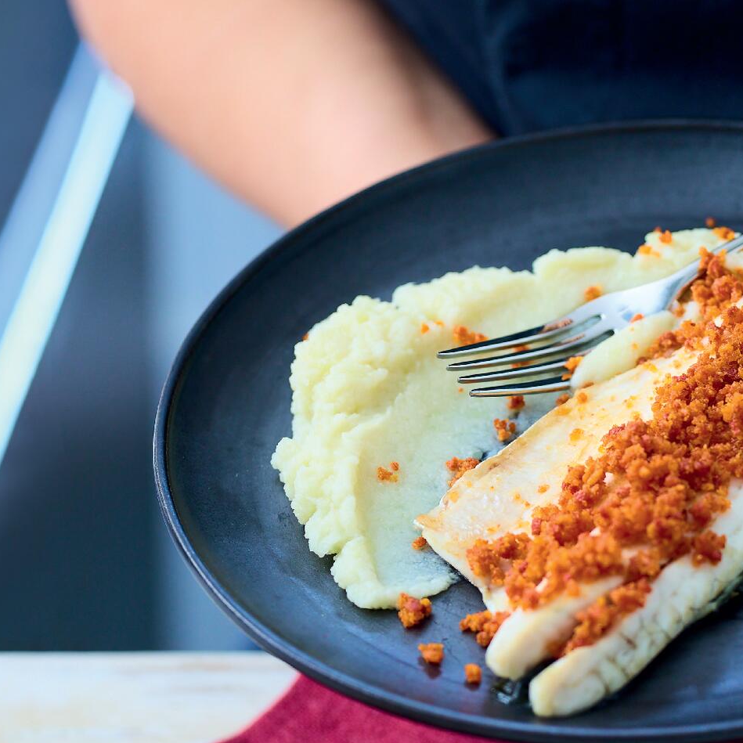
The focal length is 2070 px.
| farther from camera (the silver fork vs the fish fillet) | The silver fork. |
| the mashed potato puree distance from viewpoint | 61 centimetres. |
